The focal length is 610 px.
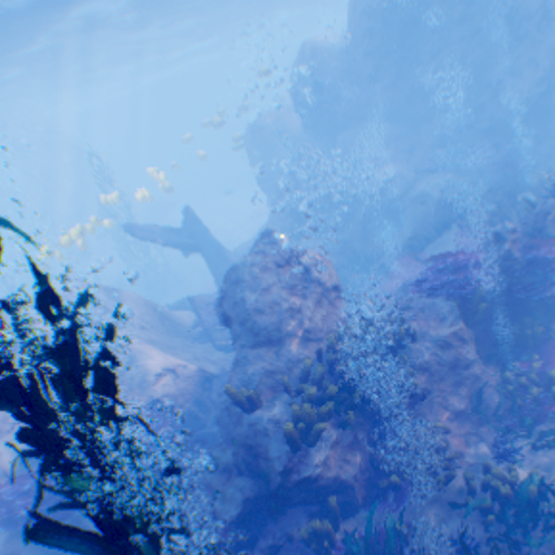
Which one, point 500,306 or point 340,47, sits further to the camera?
point 340,47

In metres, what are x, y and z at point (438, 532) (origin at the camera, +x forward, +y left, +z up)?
(8.40, -2.39, -3.79)

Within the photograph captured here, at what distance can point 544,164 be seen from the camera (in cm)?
2261

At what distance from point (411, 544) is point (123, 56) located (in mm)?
45774

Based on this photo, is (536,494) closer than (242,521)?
Yes

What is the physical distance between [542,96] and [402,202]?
20.2ft

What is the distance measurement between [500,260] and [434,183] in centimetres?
1114

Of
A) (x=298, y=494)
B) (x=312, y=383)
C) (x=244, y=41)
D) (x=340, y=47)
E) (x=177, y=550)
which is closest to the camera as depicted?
(x=177, y=550)

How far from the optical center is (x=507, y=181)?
22470mm

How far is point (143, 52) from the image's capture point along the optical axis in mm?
49515

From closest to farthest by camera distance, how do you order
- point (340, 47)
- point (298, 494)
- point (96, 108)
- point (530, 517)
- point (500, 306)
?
point (530, 517) → point (298, 494) → point (500, 306) → point (340, 47) → point (96, 108)

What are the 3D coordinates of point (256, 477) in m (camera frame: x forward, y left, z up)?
(9.06, 0.29, -3.04)

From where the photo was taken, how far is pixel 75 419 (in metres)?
3.74

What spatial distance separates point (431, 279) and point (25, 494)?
324 inches

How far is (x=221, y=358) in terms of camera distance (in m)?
17.0

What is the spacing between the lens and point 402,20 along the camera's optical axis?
80.8 feet

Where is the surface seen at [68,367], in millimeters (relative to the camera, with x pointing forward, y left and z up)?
(3580, 1124, -529)

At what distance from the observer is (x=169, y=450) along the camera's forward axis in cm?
1341

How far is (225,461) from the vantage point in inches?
401

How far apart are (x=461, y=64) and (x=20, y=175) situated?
36507mm

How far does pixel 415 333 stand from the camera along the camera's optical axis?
9823 mm

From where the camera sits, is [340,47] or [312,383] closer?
[312,383]

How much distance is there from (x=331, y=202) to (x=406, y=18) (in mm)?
7417
